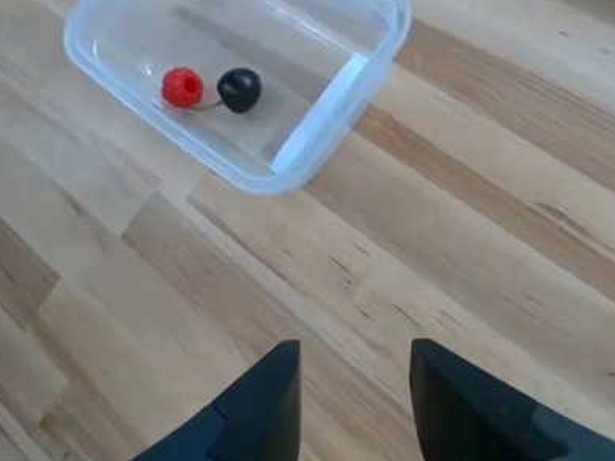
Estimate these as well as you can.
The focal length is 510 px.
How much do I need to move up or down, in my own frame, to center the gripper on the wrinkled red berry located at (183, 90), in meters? up by 0.052
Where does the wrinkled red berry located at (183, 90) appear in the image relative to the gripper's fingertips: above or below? above
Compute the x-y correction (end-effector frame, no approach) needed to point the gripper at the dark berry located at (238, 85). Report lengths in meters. left by 0.052; up by 0.054
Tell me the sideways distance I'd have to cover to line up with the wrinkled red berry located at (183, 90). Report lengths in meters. left by 0.087
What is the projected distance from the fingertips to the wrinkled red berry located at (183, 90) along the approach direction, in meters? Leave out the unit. 0.224
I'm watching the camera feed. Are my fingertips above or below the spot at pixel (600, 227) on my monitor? below
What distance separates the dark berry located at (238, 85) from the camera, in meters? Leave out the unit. 0.286
